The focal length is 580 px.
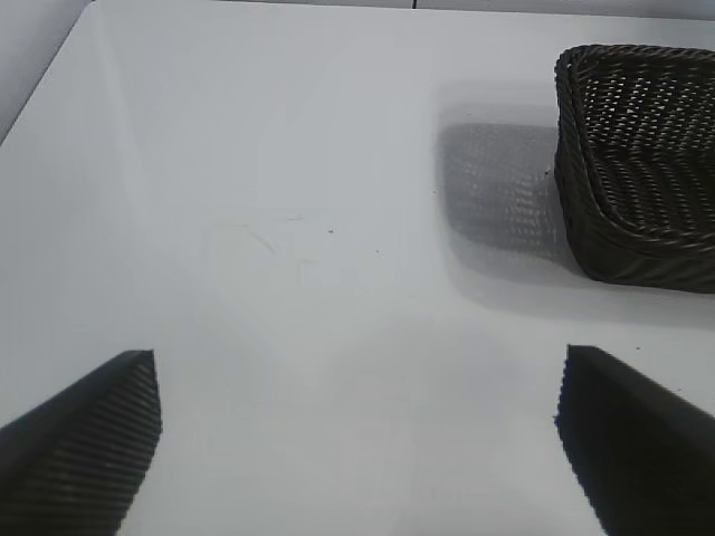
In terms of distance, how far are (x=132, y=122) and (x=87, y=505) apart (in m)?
0.484

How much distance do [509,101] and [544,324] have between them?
243 millimetres

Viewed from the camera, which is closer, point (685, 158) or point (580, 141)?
point (580, 141)

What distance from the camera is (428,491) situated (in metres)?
0.344

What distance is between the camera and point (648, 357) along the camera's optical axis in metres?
0.402

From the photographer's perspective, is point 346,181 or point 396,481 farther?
point 346,181

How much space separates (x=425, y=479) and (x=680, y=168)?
355 millimetres

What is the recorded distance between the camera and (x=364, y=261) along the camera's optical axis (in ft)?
1.448

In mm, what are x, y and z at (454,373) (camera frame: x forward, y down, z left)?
(389, 81, -60)

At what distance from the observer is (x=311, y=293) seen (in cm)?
42.2

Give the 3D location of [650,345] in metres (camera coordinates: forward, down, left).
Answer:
(0.407, 0.065, -0.200)

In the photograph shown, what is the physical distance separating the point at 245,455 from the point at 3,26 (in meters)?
0.477

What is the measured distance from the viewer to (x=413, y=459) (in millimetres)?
355

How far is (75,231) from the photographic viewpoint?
44.8 centimetres

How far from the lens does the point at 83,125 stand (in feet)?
1.694

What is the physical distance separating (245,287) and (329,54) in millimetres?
286

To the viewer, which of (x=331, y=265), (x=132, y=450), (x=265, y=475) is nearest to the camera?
(x=132, y=450)

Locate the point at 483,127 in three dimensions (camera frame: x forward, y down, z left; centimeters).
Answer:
(53.4, -11.6, -10.9)

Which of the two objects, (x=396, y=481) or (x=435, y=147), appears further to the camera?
(x=435, y=147)

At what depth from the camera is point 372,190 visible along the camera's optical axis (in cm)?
48.4

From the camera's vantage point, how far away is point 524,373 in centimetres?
39.1

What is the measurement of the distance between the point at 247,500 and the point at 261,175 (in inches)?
10.23

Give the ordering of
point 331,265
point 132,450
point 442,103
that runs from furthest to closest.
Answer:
point 442,103 → point 331,265 → point 132,450
